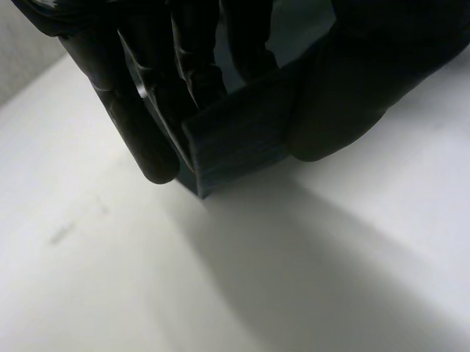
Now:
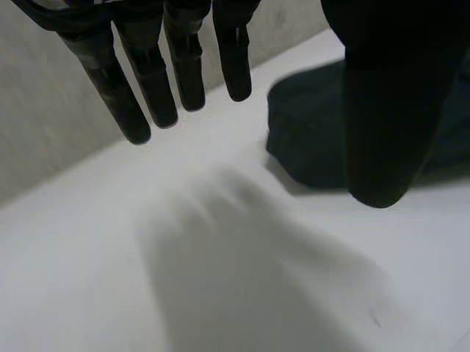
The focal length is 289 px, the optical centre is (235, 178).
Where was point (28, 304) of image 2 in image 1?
[25, 158]
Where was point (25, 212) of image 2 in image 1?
out of view
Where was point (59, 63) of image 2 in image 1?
out of view
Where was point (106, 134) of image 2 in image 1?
[39, 62]
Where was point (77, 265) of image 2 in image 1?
[45, 137]
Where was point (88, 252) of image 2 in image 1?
[49, 131]
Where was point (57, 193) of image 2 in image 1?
[16, 111]
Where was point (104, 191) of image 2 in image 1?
[50, 101]
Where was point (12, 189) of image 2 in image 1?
out of view
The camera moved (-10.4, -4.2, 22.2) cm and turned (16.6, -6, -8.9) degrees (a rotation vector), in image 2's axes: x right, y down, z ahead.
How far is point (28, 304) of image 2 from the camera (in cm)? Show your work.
Same point in image 1: (25, 158)
Lens distortion: small
Corrected for the turn = (25, 158) rotated by (-16.6, 6, 8.9) degrees = (66, 212)
Parallax in y = 212 - 304 = -92 px
Pixels from centre = 212 - 178 = 34 px
Depth = (focal length × move down - pixels from centre × move ahead) / parallax = (289 × (-4.2) - 34 × 22.2) / (-92) = (-1213.8 - 754.8) / (-92) = -1968.6 / (-92) = 21.4 cm
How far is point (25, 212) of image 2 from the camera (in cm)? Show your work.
Same point in image 1: out of view, so can't triangulate
Estimated depth ≈ 40.4 cm
